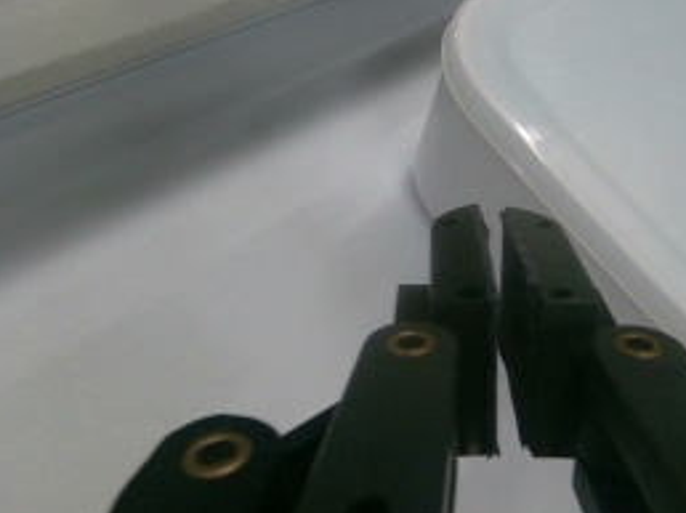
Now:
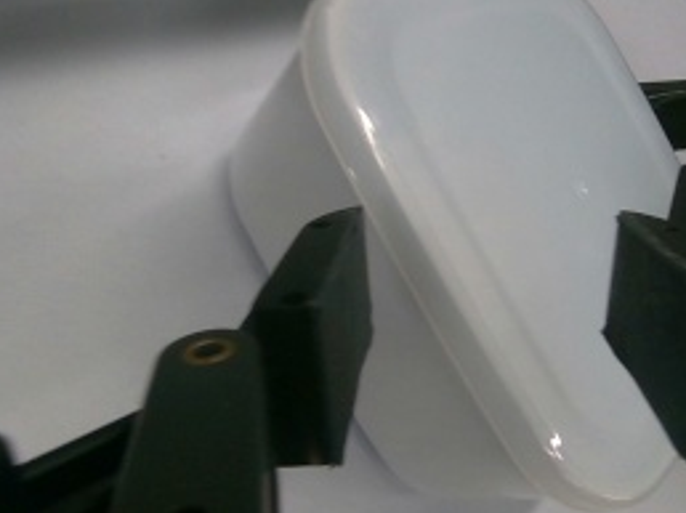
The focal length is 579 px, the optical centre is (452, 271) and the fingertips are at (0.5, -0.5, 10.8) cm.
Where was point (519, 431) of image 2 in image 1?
out of view
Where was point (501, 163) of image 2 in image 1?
[625, 113]
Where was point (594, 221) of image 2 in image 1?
out of view
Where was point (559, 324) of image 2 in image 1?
out of view
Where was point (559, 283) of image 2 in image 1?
out of view
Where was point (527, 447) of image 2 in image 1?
out of view
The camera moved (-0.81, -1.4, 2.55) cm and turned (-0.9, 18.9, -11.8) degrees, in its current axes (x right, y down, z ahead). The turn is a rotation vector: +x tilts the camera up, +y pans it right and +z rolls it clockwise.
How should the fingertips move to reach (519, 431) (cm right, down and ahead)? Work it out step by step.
In image 1: out of view, so can't triangulate
Depth by eye ≈ 10.6 cm
Right of the camera = (x - centre x) × depth / focal length = (519 - 452) × 10.6 / 579 = 1.2 cm
Down from the camera = (y - centre y) × depth / focal length = (431 - 271) × 10.6 / 579 = 2.9 cm
Offset = (right, down, depth) - fingertips = (1.2, 2.9, 10.6) - (0.5, -0.5, 10.8) = (0.7, 3.4, -0.2) cm
If I closed now, would that point be between the fingertips? no
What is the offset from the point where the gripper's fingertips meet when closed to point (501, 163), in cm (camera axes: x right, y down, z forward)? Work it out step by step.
In image 1: (625, 113)
Lens distortion: small
With the camera's turn undone = (625, 113) rotated by (0.9, -18.9, 11.8) degrees = (459, 129)
Disparity in x = 459 - 501 = -42 px
Pixels from centre = 459 - 452 = 7 px
Depth = (focal length × move right - pixels from centre × move ahead) / disparity = (579 × (-0.81) - 7 × 2.55) / (-42) = (-468.99 - 17.85) / (-42) = -486.84 / (-42) = 11.6 cm
Right of the camera = (x - centre x) × depth / focal length = (501 - 452) × 11.6 / 579 = 1.0 cm
Down from the camera = (y - centre y) × depth / focal length = (163 - 271) × 11.6 / 579 = -2.2 cm
Offset = (right, down, depth) - fingertips = (1.0, -2.2, 11.6) - (0.5, -0.5, 10.8) = (0.5, -1.7, 0.8) cm
If I closed now, would that point be between the fingertips? maybe
